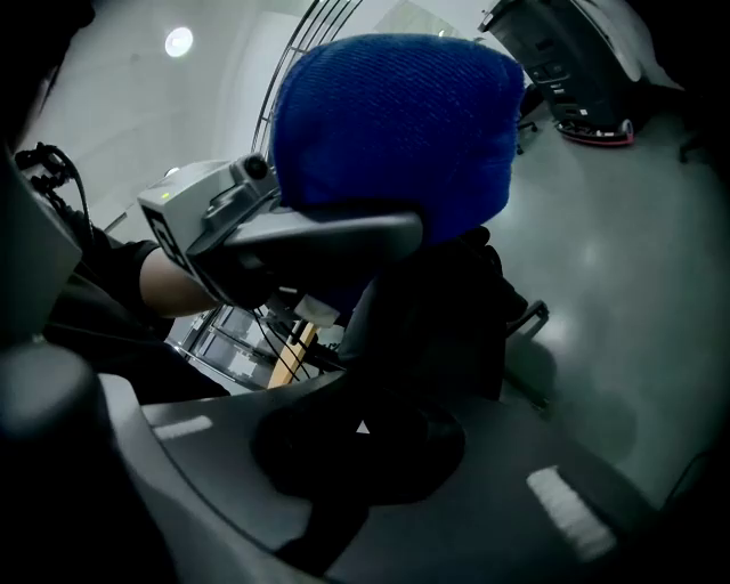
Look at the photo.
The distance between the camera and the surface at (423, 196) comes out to 0.07m.
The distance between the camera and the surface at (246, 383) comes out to 3.13m.
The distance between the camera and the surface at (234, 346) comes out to 3.37m.
